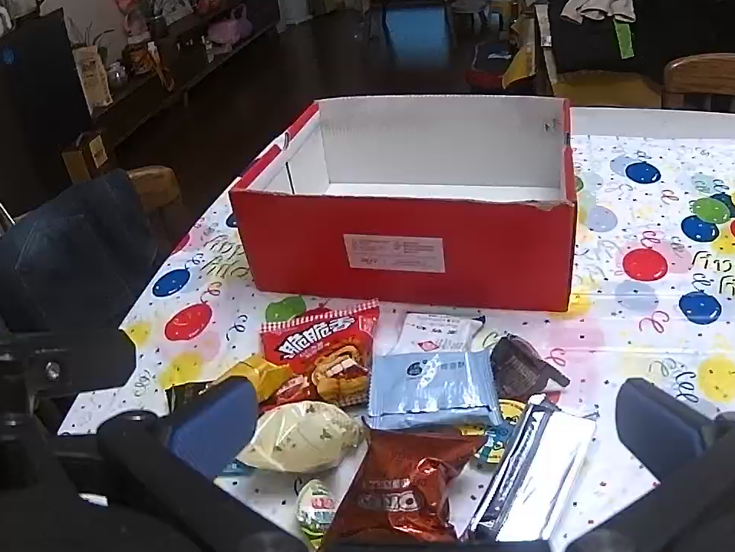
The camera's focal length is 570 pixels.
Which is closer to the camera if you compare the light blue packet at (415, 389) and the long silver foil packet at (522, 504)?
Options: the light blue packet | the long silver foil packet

the long silver foil packet

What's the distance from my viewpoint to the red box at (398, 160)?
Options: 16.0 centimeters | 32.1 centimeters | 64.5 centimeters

64.5 centimeters

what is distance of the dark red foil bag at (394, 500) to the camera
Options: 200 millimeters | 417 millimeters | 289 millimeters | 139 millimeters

289 millimeters

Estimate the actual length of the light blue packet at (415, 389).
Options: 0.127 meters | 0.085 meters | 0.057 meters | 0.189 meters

0.085 meters

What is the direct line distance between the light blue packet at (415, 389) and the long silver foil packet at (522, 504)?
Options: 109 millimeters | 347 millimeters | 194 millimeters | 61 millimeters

109 millimeters

